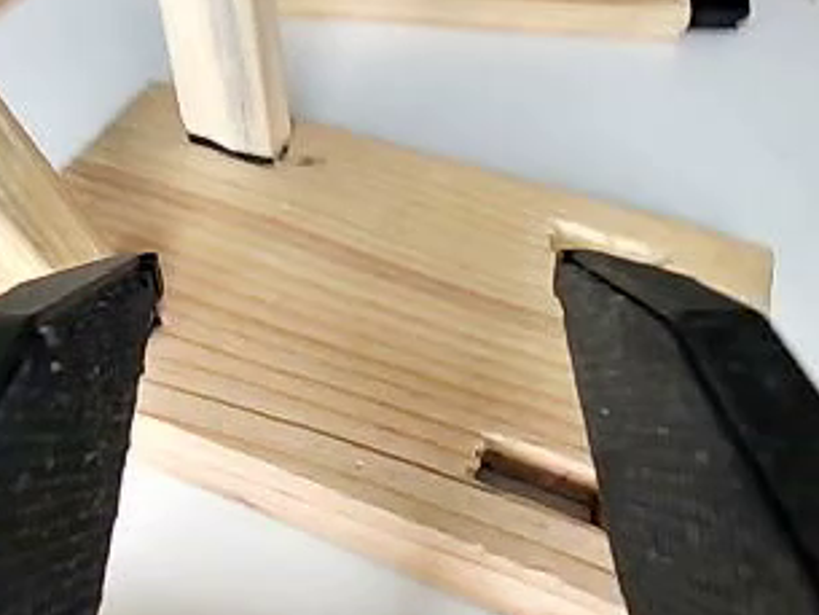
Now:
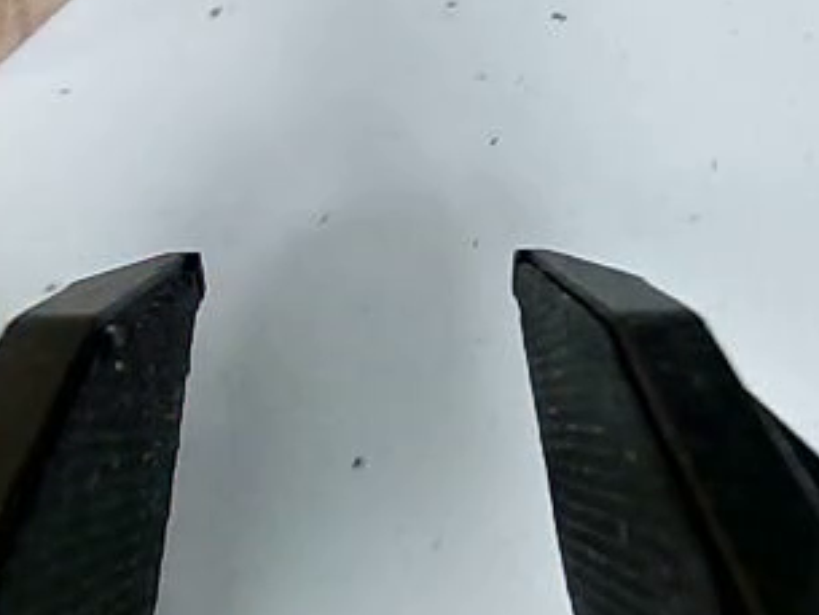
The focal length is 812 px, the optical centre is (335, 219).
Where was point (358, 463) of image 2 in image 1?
out of view
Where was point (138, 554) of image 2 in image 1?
on the gripper
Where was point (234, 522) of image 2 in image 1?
out of view
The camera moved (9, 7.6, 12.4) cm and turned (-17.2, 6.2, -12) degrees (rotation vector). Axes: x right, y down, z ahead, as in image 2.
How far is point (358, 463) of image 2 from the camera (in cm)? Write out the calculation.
In image 1: out of view, so can't triangulate
Depth by eye ≈ 9.5 cm
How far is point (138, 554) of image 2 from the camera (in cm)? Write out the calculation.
In image 1: it moves with the camera, so can't triangulate
Depth by eye ≈ 7.7 cm
